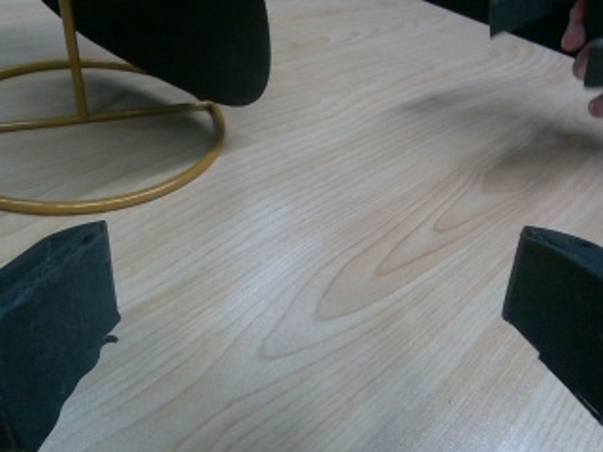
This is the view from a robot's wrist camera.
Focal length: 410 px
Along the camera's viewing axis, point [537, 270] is 7.4 centimeters out.
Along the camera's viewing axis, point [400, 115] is 30.7 centimeters out.
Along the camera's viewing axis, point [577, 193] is 26.9 centimeters out.
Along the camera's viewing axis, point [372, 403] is 13.9 centimeters out.
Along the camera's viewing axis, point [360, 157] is 25.4 centimeters out.
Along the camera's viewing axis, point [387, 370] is 14.9 centimeters out.
